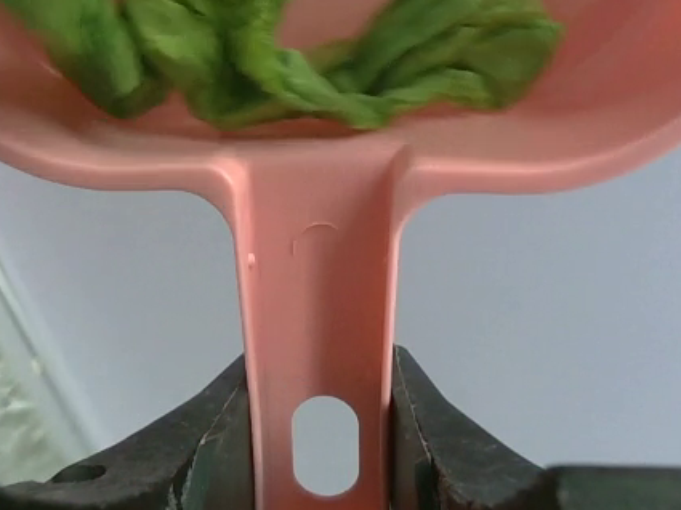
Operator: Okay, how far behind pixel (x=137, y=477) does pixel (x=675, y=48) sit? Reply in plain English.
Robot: 1.2 inches, approximately.
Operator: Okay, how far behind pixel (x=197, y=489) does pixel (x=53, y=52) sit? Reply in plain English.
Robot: 1.7 inches, approximately.
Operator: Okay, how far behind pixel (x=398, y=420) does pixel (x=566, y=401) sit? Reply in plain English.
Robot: 11.8 inches, approximately.
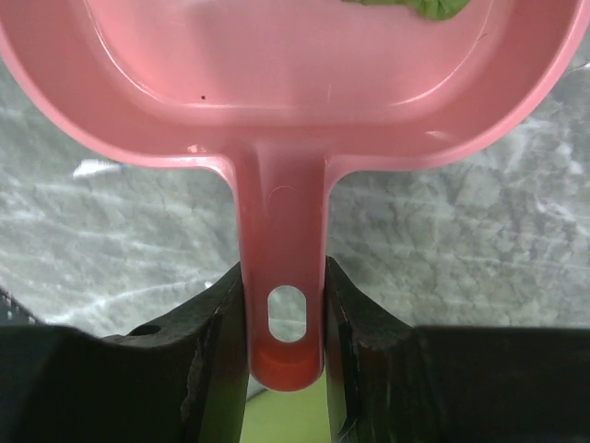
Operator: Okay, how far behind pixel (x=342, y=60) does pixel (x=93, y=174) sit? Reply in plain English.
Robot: 1.8 inches, approximately.
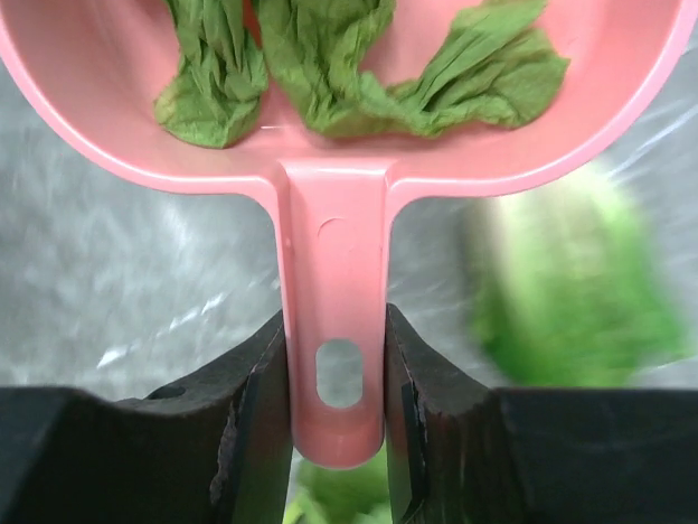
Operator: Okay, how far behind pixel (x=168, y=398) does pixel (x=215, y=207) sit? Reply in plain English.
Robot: 10.4 inches, approximately.
